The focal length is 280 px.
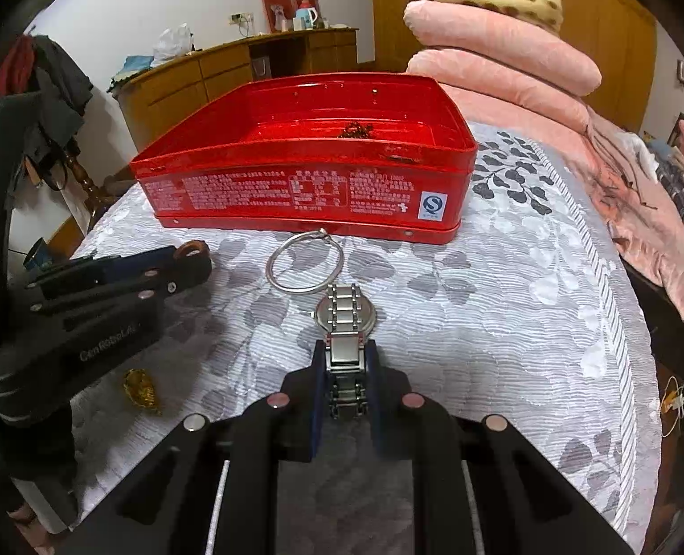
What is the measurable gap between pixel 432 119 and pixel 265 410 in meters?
0.34

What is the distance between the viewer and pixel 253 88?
0.956 feet

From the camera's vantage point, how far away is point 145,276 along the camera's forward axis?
10.2 centimetres

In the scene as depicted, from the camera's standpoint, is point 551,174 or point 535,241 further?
point 551,174

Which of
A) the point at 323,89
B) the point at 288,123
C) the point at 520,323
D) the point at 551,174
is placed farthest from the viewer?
the point at 288,123

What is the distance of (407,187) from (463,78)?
0.82 metres

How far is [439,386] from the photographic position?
115 millimetres

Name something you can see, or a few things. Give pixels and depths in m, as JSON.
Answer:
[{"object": "tin", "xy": [300, 192], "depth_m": 0.157}, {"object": "silver watch", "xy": [346, 314], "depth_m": 0.130}]

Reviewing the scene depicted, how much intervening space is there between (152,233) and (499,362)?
27.6 cm

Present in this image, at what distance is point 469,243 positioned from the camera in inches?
6.72

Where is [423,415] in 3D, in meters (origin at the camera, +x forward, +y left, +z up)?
(0.067, -0.023, -0.038)

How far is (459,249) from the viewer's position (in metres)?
0.17

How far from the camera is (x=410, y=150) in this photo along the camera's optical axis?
124 millimetres

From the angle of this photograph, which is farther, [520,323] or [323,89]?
[323,89]

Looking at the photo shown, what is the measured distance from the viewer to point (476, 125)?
1.018 ft

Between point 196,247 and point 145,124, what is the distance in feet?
5.16

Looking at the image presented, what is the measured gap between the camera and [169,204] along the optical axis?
0.18 metres

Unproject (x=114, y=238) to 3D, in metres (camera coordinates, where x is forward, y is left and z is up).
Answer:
(0.204, 0.230, 0.041)
